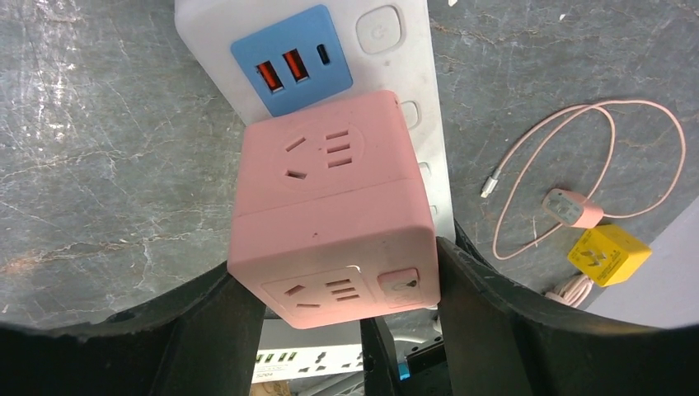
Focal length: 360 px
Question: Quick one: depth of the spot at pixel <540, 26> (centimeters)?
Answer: 24.8

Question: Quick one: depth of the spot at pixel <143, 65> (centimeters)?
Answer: 16.8

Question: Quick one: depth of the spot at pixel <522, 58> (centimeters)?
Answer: 25.8

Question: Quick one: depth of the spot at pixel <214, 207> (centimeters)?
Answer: 22.9

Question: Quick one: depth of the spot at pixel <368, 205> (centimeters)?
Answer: 10.3

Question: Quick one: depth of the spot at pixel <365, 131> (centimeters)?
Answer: 12.2

